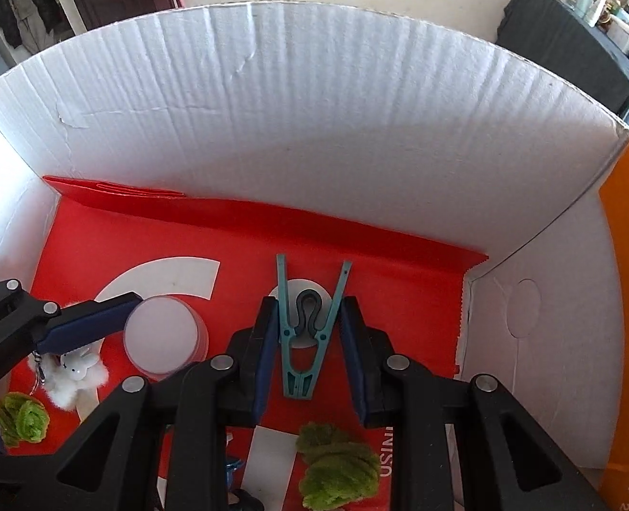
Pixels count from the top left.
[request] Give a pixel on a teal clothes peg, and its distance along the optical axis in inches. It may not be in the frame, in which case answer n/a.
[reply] x=306, y=336, 5.0 inches
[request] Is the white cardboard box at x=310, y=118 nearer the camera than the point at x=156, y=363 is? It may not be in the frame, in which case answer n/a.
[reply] Yes.
